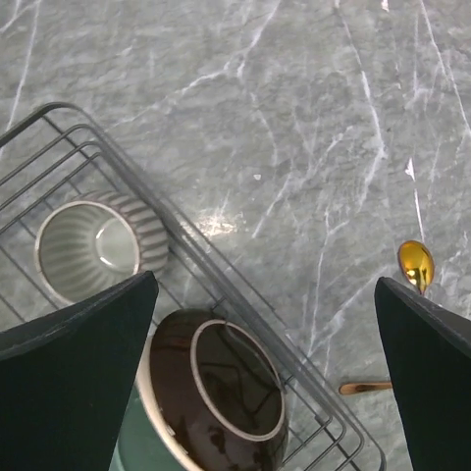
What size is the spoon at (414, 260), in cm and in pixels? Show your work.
True size ≈ 5.5 cm
Edges: (405, 241), (427, 285)
Apparent size = √((427 − 405)² + (285 − 241)²) = 49 px
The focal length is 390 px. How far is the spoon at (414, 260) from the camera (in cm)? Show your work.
Depth = focal length × true size / apparent size = 390 × 5.5 / 49 = 43.8 cm
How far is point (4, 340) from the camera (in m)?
0.08
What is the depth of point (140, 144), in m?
0.41
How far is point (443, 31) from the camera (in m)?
0.45
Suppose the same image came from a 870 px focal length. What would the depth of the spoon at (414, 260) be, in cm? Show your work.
Depth = focal length × true size / apparent size = 870 × 5.5 / 49 = 97.7 cm
